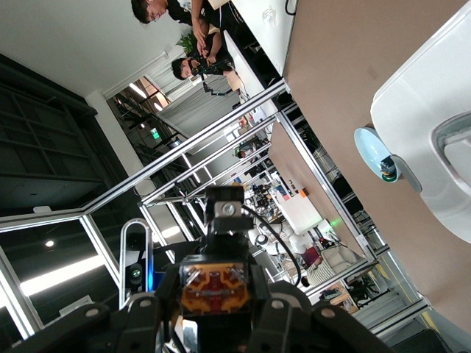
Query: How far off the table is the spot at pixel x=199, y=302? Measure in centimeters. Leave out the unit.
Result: 39.9
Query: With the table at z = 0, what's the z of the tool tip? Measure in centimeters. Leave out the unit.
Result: 39.4
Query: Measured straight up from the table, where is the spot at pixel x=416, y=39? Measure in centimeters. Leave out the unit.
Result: 0.0
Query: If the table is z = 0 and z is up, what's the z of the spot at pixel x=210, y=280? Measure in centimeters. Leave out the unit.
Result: 38.9
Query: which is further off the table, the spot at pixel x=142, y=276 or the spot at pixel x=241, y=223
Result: spot at pixel x=142, y=276
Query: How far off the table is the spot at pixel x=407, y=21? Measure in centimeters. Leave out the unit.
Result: 0.0
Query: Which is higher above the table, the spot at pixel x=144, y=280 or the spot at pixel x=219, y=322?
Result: spot at pixel x=144, y=280
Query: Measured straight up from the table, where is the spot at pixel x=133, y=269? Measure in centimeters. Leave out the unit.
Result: 50.7
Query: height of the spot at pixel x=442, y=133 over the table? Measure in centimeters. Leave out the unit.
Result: 15.5
